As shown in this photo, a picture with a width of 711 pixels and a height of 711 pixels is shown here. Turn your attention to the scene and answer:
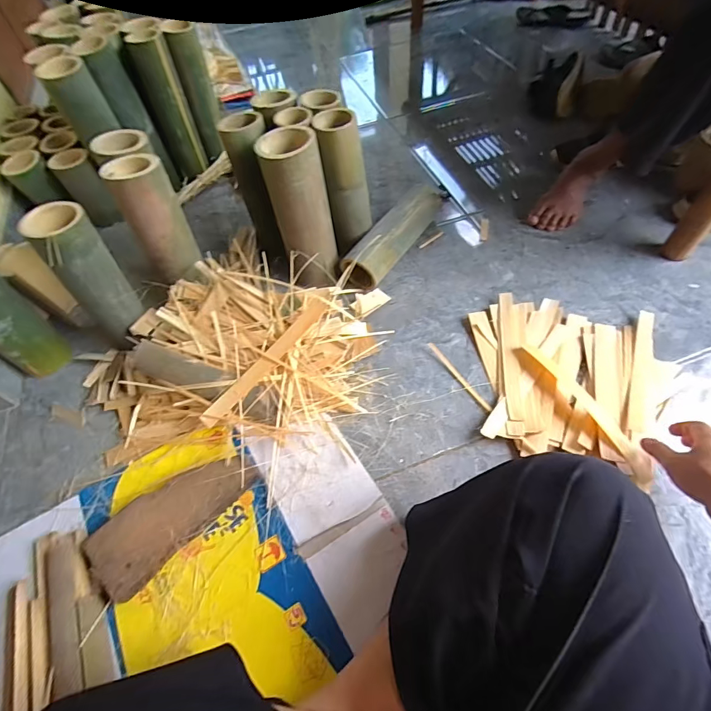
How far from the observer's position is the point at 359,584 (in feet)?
1.749

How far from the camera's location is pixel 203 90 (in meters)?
0.950

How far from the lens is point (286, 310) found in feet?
2.278

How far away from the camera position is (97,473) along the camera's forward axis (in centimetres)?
65.8

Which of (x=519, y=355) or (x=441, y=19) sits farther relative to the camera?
(x=441, y=19)

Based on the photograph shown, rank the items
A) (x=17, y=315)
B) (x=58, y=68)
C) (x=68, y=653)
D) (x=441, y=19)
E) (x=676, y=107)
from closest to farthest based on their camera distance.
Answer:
(x=68, y=653), (x=676, y=107), (x=17, y=315), (x=58, y=68), (x=441, y=19)

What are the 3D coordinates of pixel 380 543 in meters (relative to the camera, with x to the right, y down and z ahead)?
(0.036, 0.263, 0.562)

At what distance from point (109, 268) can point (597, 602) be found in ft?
2.522

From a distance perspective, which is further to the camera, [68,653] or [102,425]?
[102,425]

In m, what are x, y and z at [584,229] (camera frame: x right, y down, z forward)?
(0.519, -0.287, 0.913)

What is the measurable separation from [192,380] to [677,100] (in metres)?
0.870

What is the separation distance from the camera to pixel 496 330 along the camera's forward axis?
2.460 feet

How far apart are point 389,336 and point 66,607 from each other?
62.3 centimetres

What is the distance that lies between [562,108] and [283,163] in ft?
2.942

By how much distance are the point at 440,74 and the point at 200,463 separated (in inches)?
81.07

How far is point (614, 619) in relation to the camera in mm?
316

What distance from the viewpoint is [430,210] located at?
90.0 cm

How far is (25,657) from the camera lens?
0.503m

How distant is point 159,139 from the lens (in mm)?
984

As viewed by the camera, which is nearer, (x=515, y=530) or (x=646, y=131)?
(x=515, y=530)

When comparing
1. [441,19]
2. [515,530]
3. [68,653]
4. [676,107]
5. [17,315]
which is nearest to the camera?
[515,530]

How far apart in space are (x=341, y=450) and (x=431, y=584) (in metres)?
0.261

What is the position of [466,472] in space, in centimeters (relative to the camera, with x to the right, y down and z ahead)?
(17.1, 17.9, 61.5)
